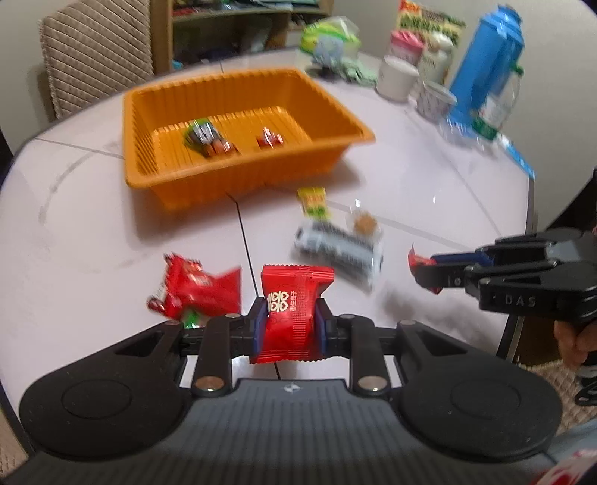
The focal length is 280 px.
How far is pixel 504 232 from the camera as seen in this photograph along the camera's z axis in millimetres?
365

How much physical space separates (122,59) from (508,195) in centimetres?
128.3

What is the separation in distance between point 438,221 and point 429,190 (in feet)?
0.200

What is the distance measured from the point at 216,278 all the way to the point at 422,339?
16.9 centimetres

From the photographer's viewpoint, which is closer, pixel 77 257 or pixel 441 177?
pixel 77 257

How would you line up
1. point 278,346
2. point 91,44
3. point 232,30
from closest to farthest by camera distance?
point 278,346, point 91,44, point 232,30

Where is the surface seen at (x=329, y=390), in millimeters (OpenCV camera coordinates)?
(9, 37, 59)

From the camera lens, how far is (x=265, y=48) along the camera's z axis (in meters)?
1.172

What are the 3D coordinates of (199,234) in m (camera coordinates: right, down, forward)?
(-0.094, -0.001, 0.272)

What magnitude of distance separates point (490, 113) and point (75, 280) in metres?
0.737

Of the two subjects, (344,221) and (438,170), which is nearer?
(344,221)

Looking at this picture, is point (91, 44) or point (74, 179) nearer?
point (74, 179)

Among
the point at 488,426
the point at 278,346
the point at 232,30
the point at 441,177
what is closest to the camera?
the point at 488,426

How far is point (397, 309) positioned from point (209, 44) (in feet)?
5.006

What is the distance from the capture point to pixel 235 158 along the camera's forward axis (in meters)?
0.244

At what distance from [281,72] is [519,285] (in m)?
0.425

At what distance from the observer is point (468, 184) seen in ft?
1.369

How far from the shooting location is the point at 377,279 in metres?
0.276

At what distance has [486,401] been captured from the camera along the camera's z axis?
1.72 inches

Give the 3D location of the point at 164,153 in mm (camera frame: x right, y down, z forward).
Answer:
(-169, -109, 331)

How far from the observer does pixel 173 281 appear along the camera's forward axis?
0.206 meters

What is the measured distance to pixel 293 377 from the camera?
0.684 ft

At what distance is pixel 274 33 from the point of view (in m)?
1.092
